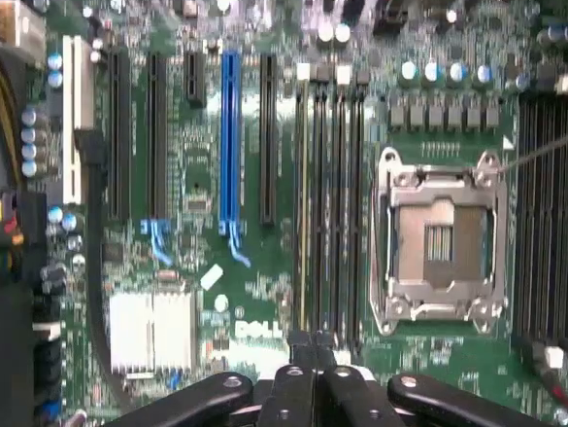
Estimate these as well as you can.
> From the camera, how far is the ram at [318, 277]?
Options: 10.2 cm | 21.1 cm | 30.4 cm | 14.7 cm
21.1 cm
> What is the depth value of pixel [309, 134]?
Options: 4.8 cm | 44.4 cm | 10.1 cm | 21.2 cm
21.2 cm
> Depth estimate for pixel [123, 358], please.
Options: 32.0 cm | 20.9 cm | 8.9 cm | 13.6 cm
20.9 cm
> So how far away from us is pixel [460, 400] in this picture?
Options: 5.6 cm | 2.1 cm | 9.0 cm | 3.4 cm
9.0 cm
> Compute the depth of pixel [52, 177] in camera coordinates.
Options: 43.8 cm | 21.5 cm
21.5 cm
